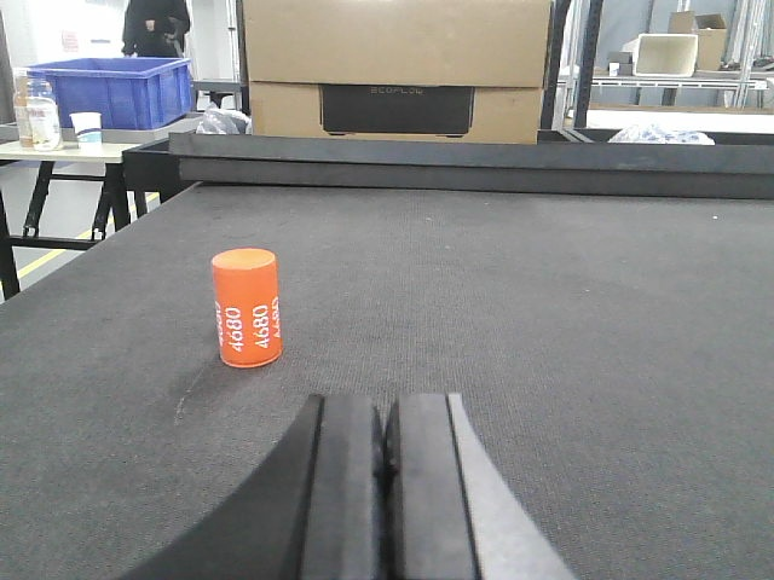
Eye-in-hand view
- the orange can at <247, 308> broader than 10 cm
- no
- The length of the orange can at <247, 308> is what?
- 8.8 cm
